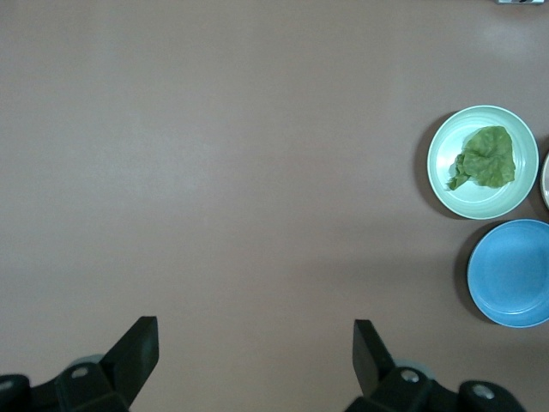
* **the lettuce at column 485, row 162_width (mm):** 95
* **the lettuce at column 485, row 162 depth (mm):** 581
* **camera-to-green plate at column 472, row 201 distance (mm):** 595
